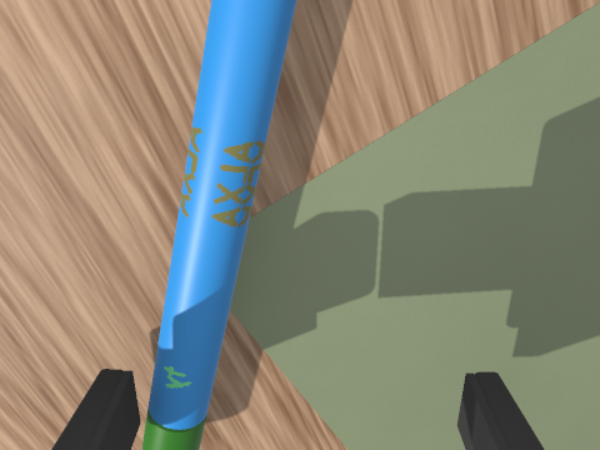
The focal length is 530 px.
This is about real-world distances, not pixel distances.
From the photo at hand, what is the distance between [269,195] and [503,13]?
0.060m

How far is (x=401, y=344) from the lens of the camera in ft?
0.450

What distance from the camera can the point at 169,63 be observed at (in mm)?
104

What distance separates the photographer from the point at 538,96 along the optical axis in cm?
11.2

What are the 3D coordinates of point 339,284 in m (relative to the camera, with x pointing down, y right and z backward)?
(0.014, 0.010, -0.128)

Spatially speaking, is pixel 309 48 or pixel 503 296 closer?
pixel 309 48

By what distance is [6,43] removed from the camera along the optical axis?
0.329 ft

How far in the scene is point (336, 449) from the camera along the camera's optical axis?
0.152 m

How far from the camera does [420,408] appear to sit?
147mm

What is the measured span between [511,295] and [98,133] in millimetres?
105

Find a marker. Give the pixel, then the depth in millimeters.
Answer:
(215,210), 102 millimeters

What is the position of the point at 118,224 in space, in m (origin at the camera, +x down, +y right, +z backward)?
(0.000, -0.041, -0.118)

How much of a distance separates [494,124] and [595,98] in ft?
0.072

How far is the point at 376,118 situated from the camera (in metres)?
0.112

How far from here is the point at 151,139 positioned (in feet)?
0.361

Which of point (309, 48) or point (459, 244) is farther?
point (459, 244)

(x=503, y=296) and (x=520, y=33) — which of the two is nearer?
(x=520, y=33)
